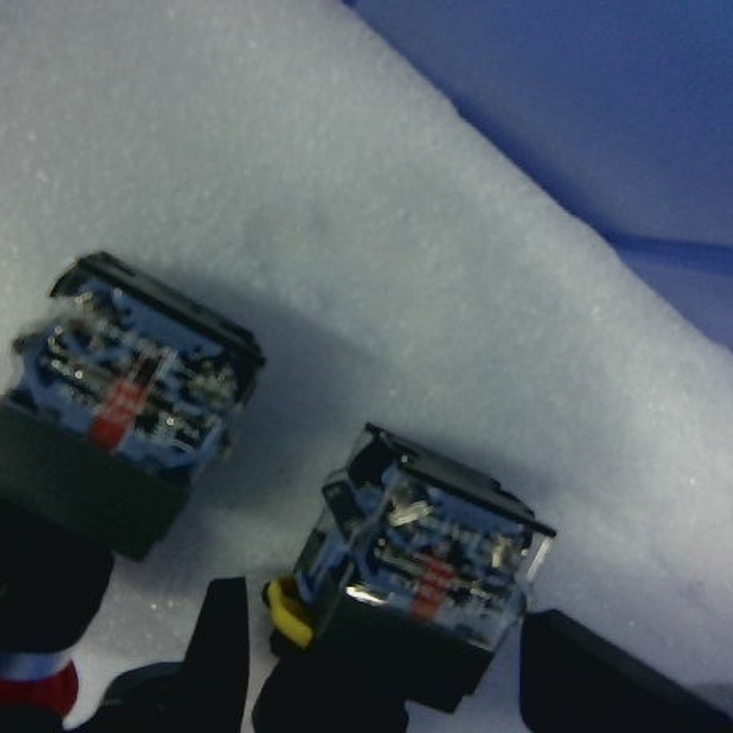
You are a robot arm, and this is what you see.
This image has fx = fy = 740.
Is the foam left or right of the robot hand?
left
Depth estimate for the foam, please. Answer in cm. Digits only.
13.9
